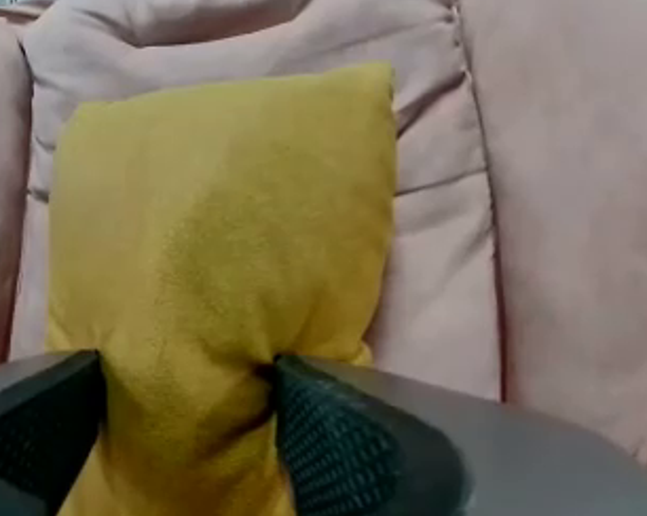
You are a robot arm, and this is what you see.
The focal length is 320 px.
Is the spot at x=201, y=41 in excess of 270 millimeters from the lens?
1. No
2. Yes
1. No
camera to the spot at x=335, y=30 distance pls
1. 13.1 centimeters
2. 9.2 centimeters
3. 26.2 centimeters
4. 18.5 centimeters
4. 18.5 centimeters
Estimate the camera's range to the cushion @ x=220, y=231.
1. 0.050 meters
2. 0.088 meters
2. 0.088 meters
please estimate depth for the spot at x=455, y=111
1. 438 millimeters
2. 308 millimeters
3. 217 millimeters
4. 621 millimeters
3. 217 millimeters
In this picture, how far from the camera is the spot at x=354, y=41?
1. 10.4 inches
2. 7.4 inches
2. 7.4 inches
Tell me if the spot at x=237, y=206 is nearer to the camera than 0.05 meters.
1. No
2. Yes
1. No
